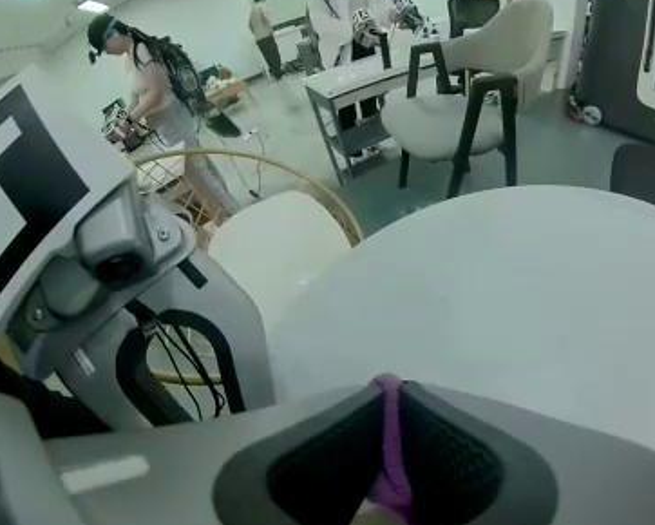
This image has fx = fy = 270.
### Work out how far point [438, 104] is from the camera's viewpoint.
34.4 inches.

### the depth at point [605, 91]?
40.2 inches.

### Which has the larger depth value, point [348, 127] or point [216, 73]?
Point [216, 73].

